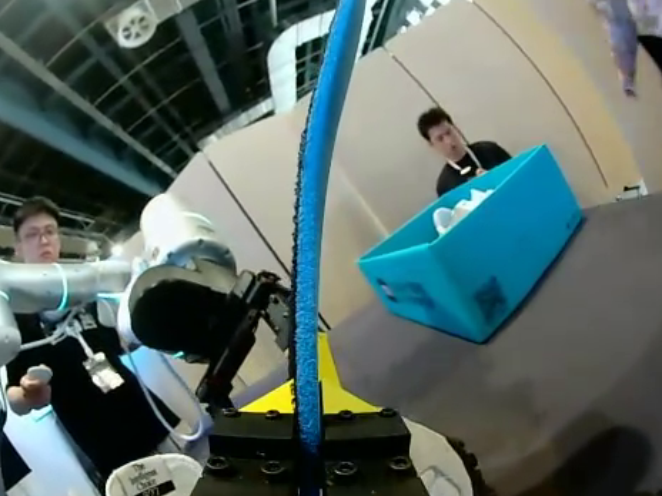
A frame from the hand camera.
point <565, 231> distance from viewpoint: 0.36 metres.
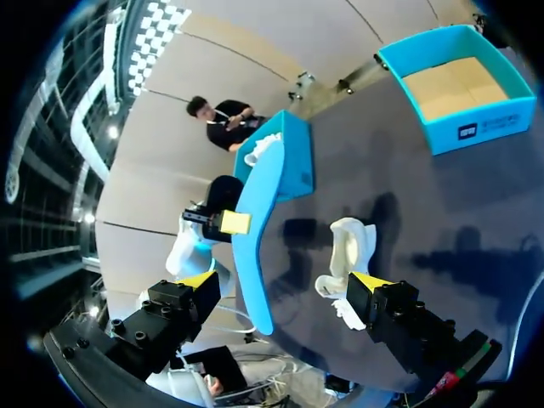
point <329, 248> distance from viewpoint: 0.53 metres.
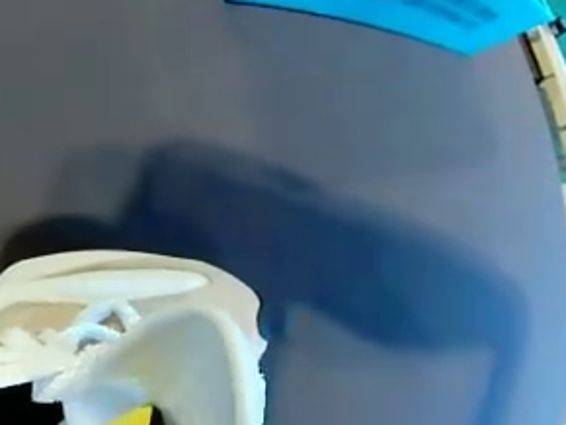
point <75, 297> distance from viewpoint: 0.13 metres.
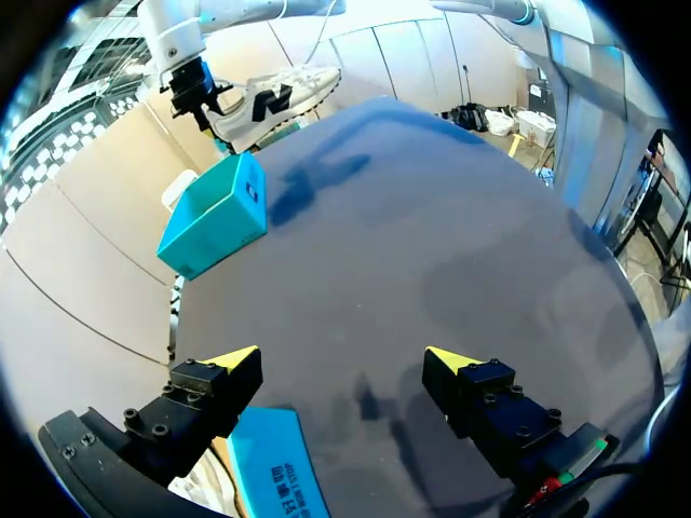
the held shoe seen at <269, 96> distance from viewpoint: 0.33 metres.
